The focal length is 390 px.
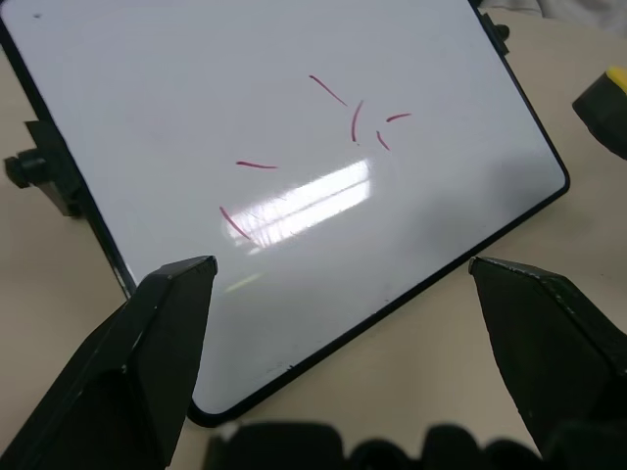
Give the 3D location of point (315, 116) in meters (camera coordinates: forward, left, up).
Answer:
(0.204, -0.001, 0.064)

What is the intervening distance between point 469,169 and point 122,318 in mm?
220

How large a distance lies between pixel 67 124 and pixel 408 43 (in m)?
0.199

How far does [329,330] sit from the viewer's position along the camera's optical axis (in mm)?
178

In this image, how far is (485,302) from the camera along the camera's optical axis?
0.098 metres

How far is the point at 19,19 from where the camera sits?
16.1 cm

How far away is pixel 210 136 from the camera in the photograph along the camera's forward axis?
179 mm

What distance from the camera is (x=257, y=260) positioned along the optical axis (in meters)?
0.173

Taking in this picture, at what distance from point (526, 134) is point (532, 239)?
7.3 cm

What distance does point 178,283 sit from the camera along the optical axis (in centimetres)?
7.7

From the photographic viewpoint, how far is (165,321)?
0.070 m

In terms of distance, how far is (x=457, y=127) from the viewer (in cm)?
24.0

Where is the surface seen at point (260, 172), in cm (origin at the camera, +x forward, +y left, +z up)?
(18.4, 2.5, 3.1)

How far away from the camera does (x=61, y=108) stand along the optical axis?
158 millimetres

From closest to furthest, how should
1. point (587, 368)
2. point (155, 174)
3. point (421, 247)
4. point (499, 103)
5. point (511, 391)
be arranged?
point (587, 368) → point (511, 391) → point (155, 174) → point (421, 247) → point (499, 103)

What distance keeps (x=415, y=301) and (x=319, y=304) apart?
0.195ft

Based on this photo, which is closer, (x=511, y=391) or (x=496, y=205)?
(x=511, y=391)

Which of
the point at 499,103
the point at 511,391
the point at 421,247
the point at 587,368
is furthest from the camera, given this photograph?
the point at 499,103

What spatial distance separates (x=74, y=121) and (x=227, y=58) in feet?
0.255

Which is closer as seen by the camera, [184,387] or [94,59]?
[184,387]

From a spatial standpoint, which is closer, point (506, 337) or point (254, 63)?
point (506, 337)

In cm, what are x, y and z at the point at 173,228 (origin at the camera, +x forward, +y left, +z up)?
(16.3, 5.9, 0.4)

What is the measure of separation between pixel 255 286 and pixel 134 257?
0.166ft
